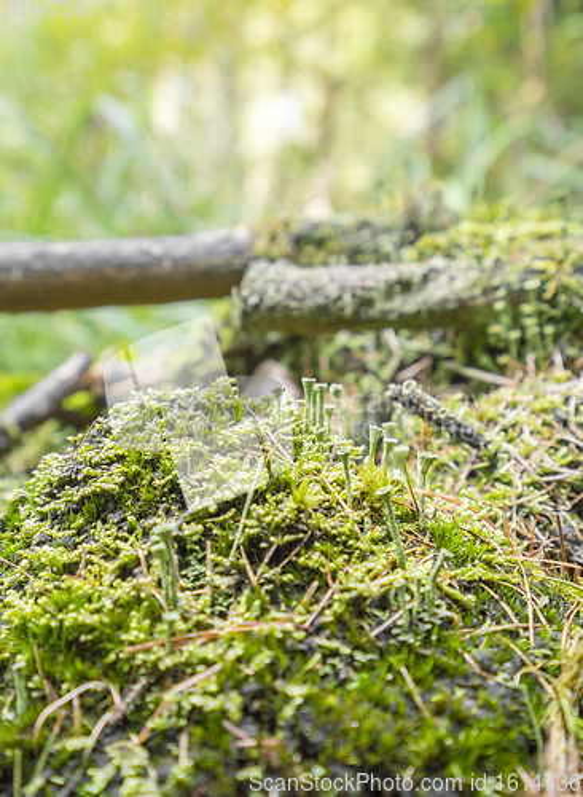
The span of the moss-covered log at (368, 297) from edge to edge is 2.8 cm.
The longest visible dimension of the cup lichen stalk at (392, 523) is 2.0 cm.
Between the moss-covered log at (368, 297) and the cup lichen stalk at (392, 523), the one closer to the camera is the cup lichen stalk.
